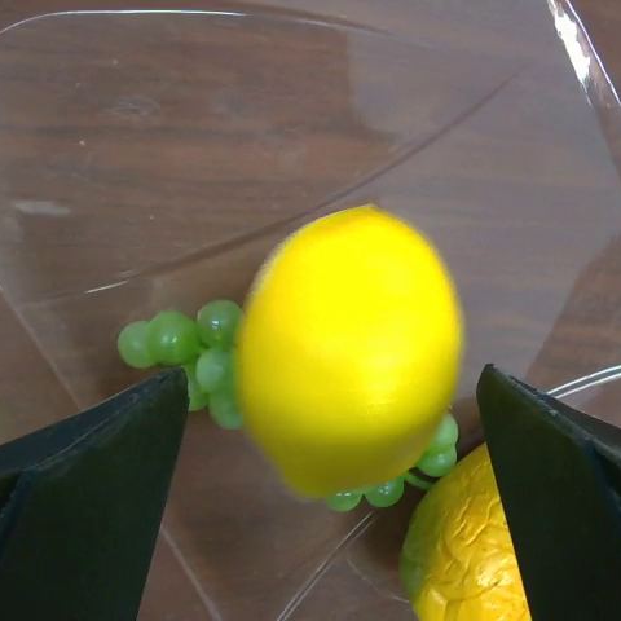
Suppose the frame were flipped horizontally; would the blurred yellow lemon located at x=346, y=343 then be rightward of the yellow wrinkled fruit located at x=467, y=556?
yes
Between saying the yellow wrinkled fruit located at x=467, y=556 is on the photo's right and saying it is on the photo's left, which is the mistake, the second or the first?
the second
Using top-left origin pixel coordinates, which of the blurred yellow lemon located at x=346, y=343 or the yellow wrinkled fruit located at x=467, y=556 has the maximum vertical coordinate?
the yellow wrinkled fruit
